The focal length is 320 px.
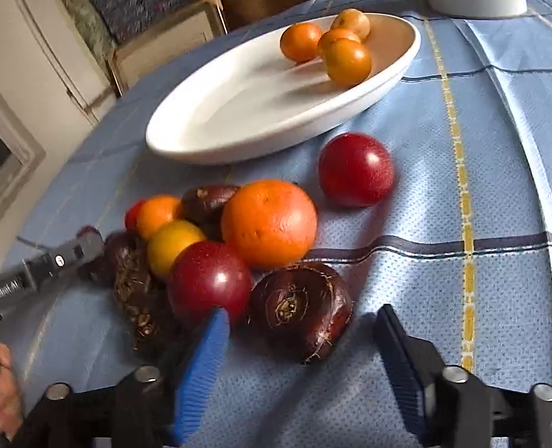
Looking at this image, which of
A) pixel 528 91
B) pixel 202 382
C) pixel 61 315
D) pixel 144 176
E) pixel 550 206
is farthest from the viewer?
pixel 144 176

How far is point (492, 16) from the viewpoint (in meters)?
0.25

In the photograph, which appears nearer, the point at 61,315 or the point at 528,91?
the point at 528,91

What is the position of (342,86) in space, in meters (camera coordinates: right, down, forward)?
(0.051, -0.110, 0.237)

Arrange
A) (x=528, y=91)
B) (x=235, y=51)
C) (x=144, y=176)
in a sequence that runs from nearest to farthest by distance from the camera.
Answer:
1. (x=528, y=91)
2. (x=144, y=176)
3. (x=235, y=51)

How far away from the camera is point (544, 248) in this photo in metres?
0.10

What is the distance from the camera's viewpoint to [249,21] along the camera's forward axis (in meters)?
1.07

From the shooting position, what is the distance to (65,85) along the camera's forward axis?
45.26 inches

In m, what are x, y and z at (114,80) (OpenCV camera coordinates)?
(-0.831, -0.724, 1.378)

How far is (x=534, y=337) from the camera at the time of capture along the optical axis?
8.6 centimetres

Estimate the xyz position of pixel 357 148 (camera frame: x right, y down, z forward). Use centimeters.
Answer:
(3.8, -3.6, 14.6)

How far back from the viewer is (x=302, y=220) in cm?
14.3

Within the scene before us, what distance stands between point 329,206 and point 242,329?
7.9cm

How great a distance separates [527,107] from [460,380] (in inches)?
7.54

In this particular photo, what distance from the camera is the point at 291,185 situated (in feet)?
0.50

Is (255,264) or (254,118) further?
(254,118)

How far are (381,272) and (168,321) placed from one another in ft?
0.33

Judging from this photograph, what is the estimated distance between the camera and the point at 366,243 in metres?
0.15

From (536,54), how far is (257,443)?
13.61 inches

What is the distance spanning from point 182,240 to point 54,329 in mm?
171

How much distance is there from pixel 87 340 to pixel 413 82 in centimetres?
31.1

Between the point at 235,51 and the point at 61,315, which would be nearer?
the point at 61,315

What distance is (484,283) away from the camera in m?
0.11
